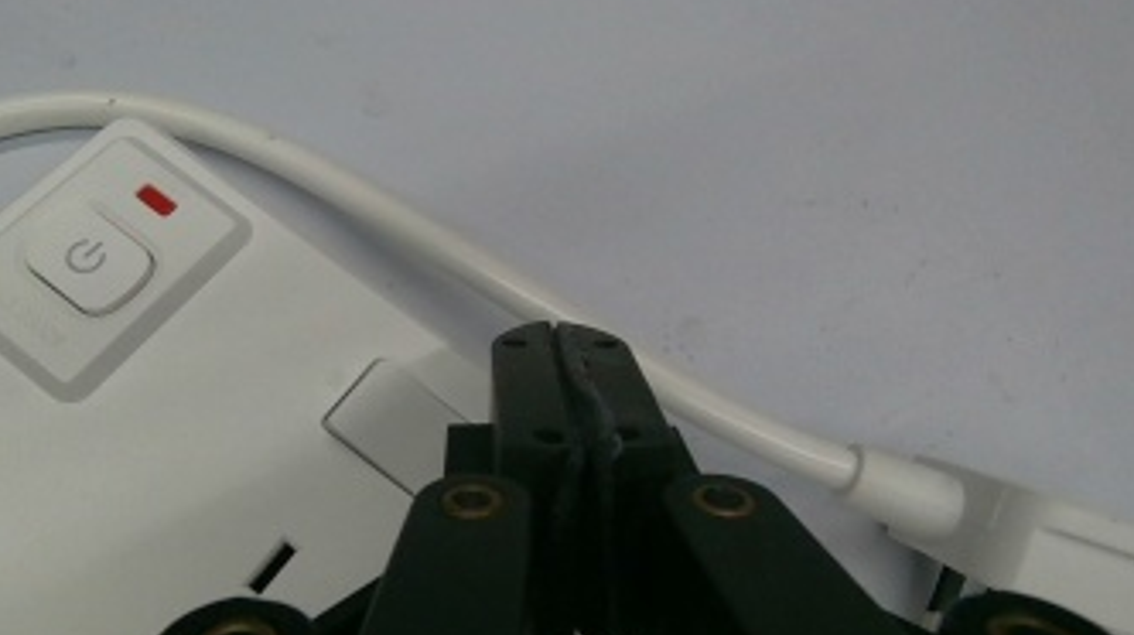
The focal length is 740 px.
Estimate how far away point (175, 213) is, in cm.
11.5
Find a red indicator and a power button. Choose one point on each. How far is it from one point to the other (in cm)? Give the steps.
Red indicator: at (151, 196), depth: about 11.6 cm
Power button: at (87, 257), depth: about 11.1 cm
Gap in the image plane: about 1.3 cm
Depth gap = 11.6 - 11.1 = 0.5 cm
Distance = sqrt(gap in the image plane^2 + depth gap^2) = sqrt(1.3^2 + 0.5^2) = 1.4 cm
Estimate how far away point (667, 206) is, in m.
0.15
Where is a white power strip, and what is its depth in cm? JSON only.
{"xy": [63, 455], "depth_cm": 10.3}
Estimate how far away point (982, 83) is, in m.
0.18
